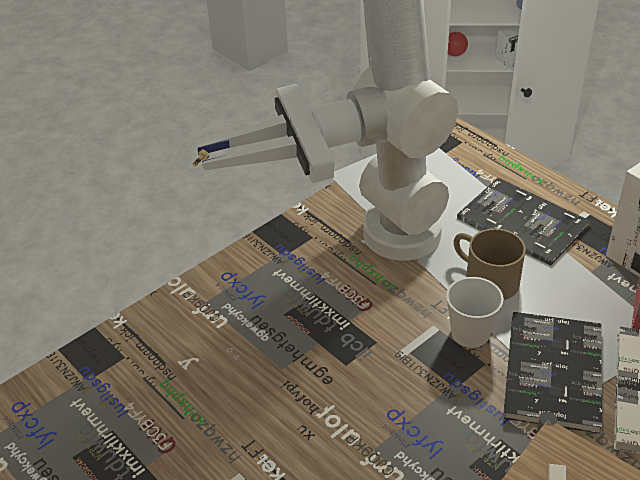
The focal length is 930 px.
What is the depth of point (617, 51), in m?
3.521
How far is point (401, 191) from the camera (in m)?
1.435
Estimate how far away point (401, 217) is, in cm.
143.7
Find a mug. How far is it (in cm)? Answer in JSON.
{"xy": [496, 253], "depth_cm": 148.4}
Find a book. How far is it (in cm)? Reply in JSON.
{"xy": [525, 219], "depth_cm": 156.3}
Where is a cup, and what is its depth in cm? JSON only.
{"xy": [473, 303], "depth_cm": 139.6}
